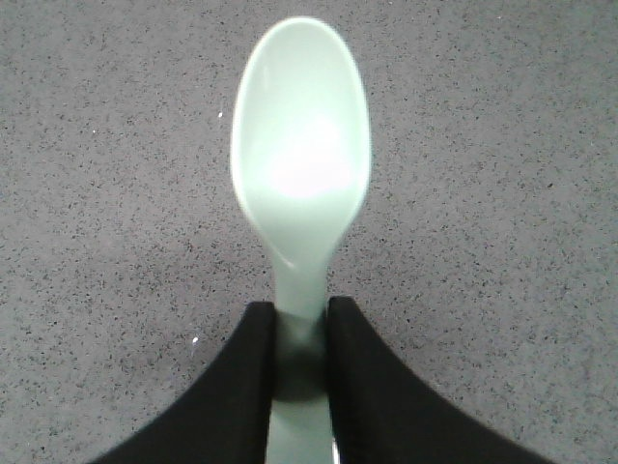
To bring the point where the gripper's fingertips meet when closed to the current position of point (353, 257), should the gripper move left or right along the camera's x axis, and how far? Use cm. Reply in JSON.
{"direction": "right", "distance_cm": 4.6}

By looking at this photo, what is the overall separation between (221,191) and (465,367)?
9.61 inches

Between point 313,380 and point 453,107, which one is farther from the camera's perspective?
point 453,107

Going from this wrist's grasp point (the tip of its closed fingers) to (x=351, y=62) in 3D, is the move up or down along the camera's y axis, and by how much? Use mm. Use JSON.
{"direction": "up", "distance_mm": 79}

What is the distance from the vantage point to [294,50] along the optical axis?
0.16 m

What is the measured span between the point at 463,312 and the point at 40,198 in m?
0.36

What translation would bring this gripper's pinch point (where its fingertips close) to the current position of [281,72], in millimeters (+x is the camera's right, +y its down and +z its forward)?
(-6, -75, 37)

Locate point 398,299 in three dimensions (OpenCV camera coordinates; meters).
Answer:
(0.081, 0.072, 0.390)

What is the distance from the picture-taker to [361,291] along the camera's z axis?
1.284 feet

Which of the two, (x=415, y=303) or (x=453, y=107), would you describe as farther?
(x=453, y=107)

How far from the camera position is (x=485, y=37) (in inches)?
19.28

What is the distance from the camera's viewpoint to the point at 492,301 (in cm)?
39.3

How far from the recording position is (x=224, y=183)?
0.42 meters

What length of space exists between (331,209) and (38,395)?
1.031ft

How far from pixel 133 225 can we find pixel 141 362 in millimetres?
111

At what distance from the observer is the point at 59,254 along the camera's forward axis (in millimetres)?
391

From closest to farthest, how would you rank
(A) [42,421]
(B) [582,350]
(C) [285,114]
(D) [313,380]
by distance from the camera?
(D) [313,380] < (C) [285,114] < (A) [42,421] < (B) [582,350]

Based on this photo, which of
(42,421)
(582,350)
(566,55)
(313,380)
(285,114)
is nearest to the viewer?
(313,380)

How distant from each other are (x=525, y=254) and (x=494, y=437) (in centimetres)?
38.1

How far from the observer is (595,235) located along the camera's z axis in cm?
41.7

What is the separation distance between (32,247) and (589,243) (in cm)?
46.6

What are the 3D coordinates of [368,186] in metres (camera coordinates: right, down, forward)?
(0.062, -0.022, 0.425)

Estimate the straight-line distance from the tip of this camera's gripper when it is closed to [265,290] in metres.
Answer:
0.27

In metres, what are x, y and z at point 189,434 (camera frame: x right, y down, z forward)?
(-0.015, 0.030, 0.065)

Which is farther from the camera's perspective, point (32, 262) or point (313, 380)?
point (32, 262)

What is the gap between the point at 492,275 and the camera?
1.315 feet

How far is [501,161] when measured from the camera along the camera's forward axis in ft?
1.44
